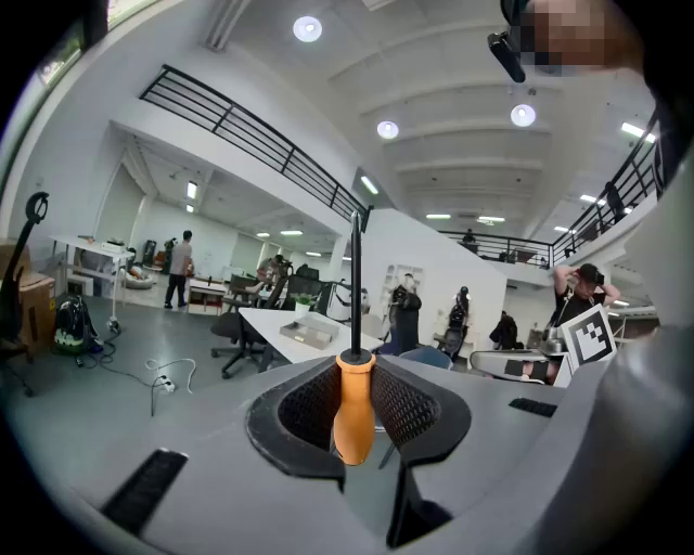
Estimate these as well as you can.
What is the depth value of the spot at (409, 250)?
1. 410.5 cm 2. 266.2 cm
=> 1. 410.5 cm
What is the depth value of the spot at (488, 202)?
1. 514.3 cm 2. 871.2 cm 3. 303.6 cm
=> 1. 514.3 cm
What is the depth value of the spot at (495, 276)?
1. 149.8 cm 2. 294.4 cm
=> 2. 294.4 cm
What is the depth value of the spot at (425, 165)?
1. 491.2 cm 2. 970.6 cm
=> 1. 491.2 cm
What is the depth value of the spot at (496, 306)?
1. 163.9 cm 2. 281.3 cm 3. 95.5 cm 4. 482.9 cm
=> 2. 281.3 cm
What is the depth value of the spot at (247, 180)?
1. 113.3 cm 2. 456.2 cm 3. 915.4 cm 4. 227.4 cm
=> 4. 227.4 cm
